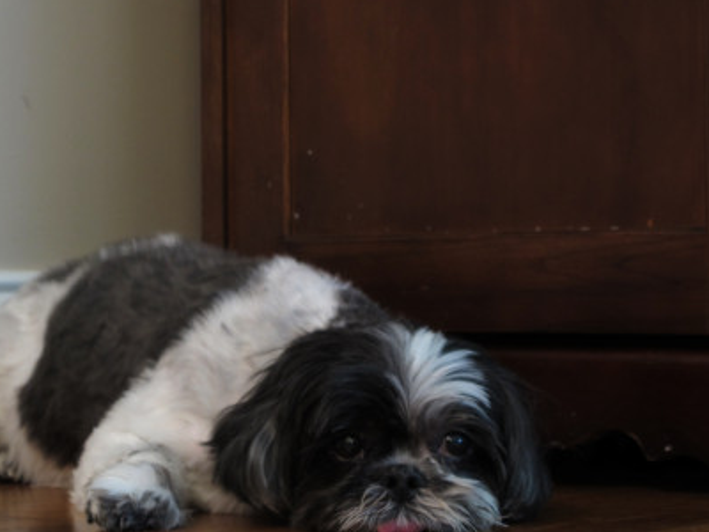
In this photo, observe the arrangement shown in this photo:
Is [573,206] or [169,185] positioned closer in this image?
[573,206]

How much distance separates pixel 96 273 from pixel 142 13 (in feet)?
2.34

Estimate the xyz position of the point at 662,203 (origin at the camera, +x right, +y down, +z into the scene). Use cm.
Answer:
(48, -10, 242)

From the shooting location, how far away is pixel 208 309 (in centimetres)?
237

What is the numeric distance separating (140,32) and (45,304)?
686 millimetres

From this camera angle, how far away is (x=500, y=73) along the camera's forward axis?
102 inches

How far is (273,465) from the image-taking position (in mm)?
2063

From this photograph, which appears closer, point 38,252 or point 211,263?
point 211,263

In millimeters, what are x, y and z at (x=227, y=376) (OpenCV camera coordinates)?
(-187, 163, 2267)

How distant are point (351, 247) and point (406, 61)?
351 millimetres

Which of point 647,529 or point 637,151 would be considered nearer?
point 647,529

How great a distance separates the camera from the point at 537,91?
254 cm

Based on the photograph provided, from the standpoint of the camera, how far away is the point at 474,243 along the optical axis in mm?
2632

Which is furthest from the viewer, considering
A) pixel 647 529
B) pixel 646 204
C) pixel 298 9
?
pixel 298 9

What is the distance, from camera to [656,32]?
7.90 feet

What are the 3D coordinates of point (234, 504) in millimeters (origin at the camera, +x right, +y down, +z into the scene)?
(-172, 342, 2209)

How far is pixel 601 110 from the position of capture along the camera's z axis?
97.4 inches

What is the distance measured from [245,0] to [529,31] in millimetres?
675

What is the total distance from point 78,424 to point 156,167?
808 millimetres

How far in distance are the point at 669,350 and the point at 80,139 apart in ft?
4.15

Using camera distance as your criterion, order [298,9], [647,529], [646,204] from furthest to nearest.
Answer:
[298,9]
[646,204]
[647,529]

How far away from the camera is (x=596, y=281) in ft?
8.19

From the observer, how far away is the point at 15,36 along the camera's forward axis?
2.97 meters
